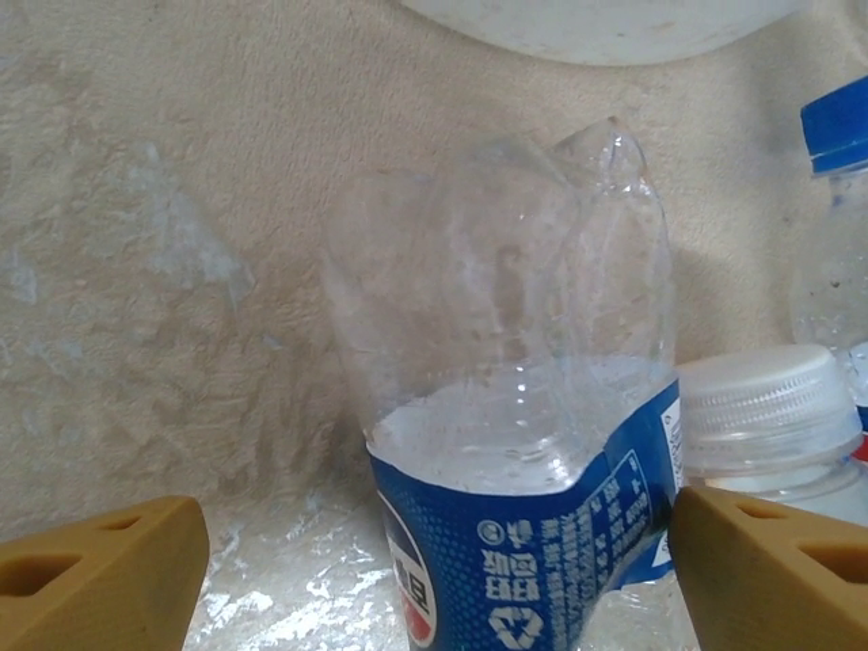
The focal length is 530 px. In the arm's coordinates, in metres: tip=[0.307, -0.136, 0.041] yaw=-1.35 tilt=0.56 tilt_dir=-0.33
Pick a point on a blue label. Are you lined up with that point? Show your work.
Blue label: at (522, 556)
Going straight down, the gripper lands at: (433, 514)
Gap right in the image ~ 0.006 m
Gap up in the image ~ 0.001 m
Image right, in the arm's axes = (cos(yaw), sin(yaw)) = (cos(-1.35), sin(-1.35)) = (0.219, -0.976)
Image up, in the arm's axes = (-sin(yaw), cos(yaw)) = (0.976, 0.219)
Move = gap right * image right + gap up * image up = 0.006 * (0.219, -0.976) + 0.001 * (0.976, 0.219) = (0.002, -0.006) m
Goal = tip + move = (0.307, -0.136) + (0.002, -0.006) = (0.309, -0.142) m
Length of the move = sqrt(0.002**2 + (-0.006)**2) = 0.006 m
Lined up (within 0.02 m)? 0.006 < 0.02, so yes
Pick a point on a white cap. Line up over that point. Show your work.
White cap: at (768, 414)
Going straight down, the gripper lands at: (433, 514)
Gap right in the image ~ 0.069 m
Gap up in the image ~ 0.016 m
Image right, in the arm's axes = (cos(yaw), sin(yaw)) = (cos(-1.35), sin(-1.35)) = (0.219, -0.976)
Image up, in the arm's axes = (-sin(yaw), cos(yaw)) = (0.976, 0.219)
Move = gap right * image right + gap up * image up = 0.069 * (0.219, -0.976) + 0.016 * (0.976, 0.219) = (0.031, -0.064) m
Goal = tip + move = (0.307, -0.136) + (0.031, -0.064) = (0.338, -0.200) m
Length of the move = sqrt(0.031**2 + (-0.064)**2) = 0.071 m
Already lined up (within 0.02 m)? 0.071 >= 0.02, so no
